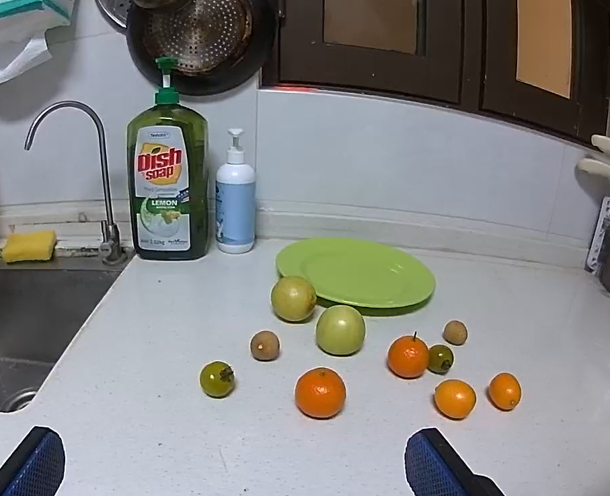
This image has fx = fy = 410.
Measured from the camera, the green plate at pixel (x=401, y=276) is 58.1 cm away.
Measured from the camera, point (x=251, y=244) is 63.7 cm away.
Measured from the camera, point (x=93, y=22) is 55.1 cm away.
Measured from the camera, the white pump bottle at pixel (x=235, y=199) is 59.1 cm away.
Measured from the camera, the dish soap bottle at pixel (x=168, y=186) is 54.1 cm away.
